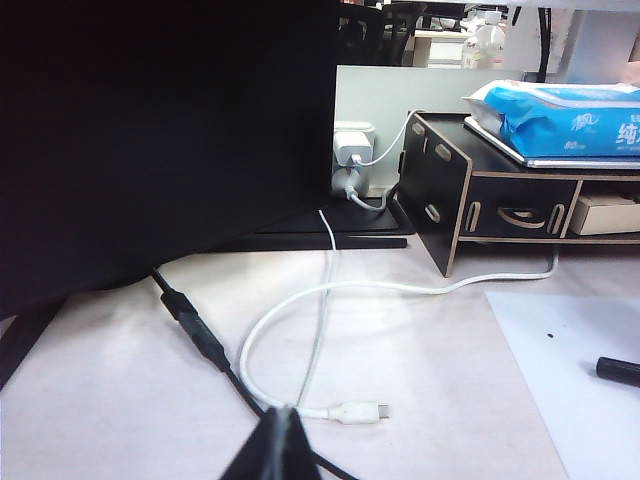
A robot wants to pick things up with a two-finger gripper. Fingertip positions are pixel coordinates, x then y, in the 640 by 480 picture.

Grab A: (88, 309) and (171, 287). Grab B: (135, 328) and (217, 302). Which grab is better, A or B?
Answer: B

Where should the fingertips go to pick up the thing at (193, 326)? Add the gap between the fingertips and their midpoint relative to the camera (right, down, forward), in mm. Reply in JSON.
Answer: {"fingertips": [[166, 339], [214, 319]], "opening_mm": 40, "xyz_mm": [-107, 69, 354]}

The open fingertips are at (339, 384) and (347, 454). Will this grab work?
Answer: Yes

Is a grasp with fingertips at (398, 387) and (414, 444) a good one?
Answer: No

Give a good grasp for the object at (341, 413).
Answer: [[347, 396], [350, 438]]

